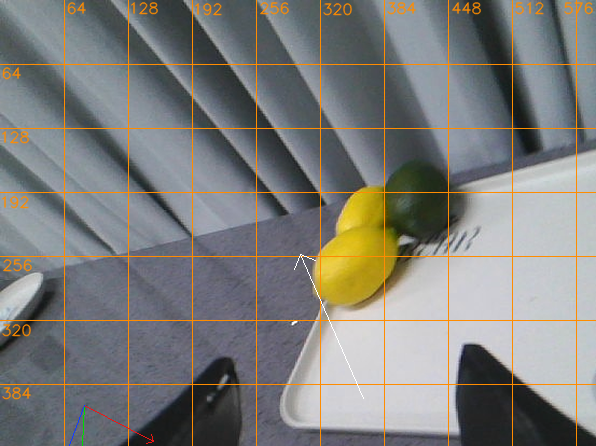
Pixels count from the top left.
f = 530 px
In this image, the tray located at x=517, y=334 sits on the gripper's right.
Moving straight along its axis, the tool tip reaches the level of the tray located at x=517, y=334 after 241 mm.
